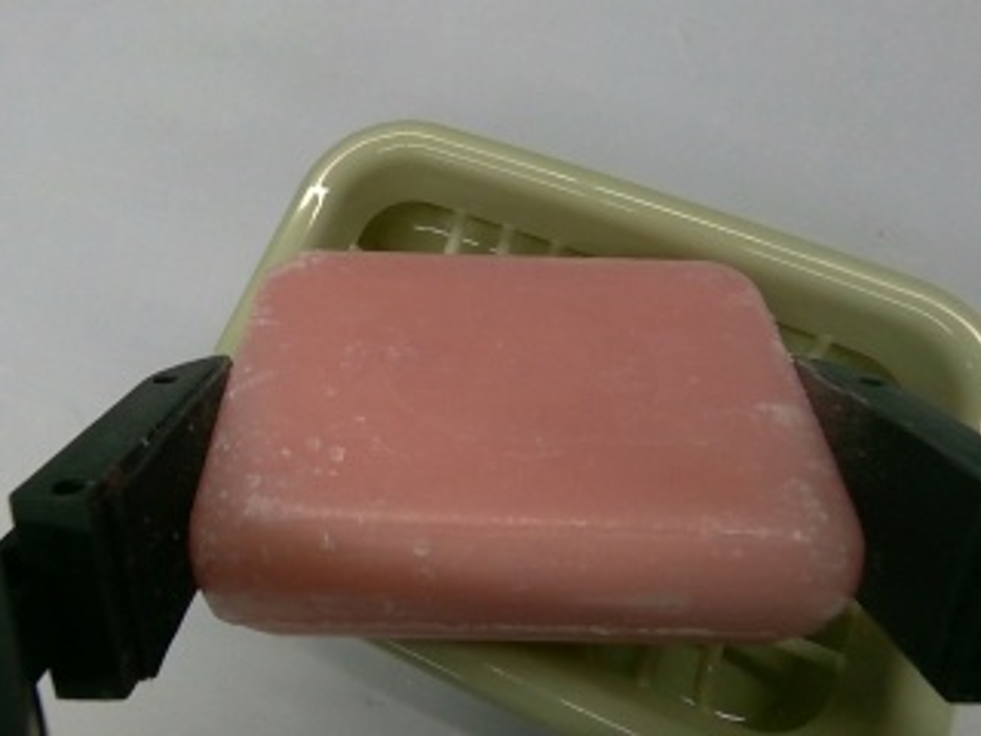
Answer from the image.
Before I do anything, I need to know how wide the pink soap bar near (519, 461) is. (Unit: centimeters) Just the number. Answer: 4.7
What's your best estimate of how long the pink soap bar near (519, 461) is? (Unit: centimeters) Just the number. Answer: 6.8
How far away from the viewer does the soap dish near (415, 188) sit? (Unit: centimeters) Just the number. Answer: 12.7
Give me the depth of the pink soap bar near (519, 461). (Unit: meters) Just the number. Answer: 0.071
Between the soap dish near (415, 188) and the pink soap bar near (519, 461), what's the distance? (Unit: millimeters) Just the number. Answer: 73
